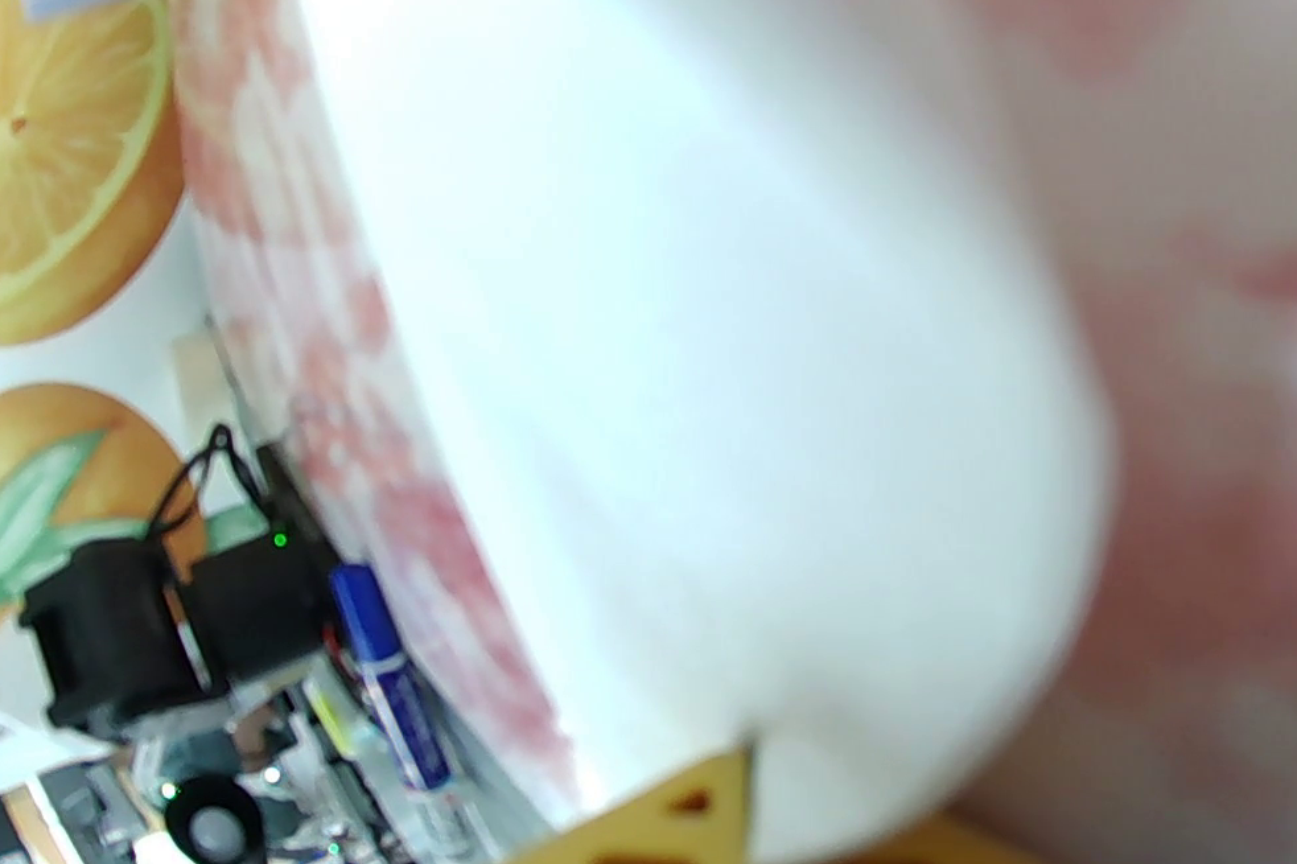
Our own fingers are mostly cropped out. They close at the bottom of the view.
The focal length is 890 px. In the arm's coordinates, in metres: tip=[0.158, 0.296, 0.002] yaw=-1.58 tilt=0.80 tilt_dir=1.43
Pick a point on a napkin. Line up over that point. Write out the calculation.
Napkin: at (668, 287)
Going straight down, the gripper lands at: (829, 779)
Error right in the picture ~ -0.014 m
Error up in the picture ~ 0.057 m
Picture right, in the arm's axes = (cos(yaw), sin(yaw)) = (cos(-1.58), sin(-1.58)) = (-0.009, -1.000)
Picture up, in the arm's axes = (-sin(yaw), cos(yaw)) = (1.000, -0.009)
Move = error right * picture right + error up * picture up = -0.014 * (-0.009, -1.000) + 0.057 * (1.000, -0.009) = (0.057, 0.013) m
New position = tip + move = (0.158, 0.296) + (0.057, 0.013) = (0.215, 0.309) m
Distance to move = sqrt(0.057**2 + 0.013**2) = 0.058 m
Lined up before the move (within 0.02 m)? 0.058 >= 0.02, so no
